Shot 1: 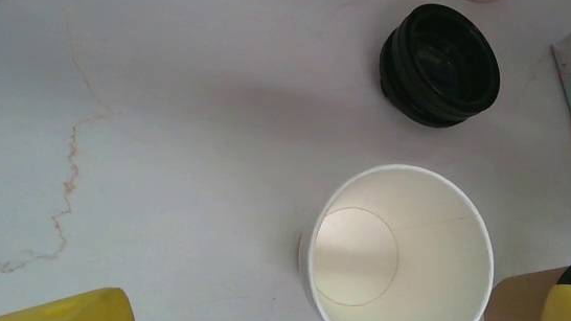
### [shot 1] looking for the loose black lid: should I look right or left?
right

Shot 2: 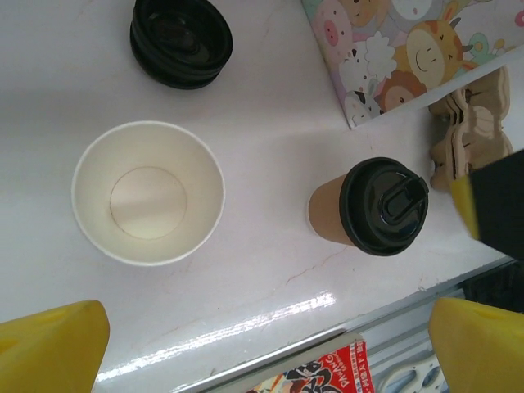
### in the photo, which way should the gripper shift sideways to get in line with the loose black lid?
left

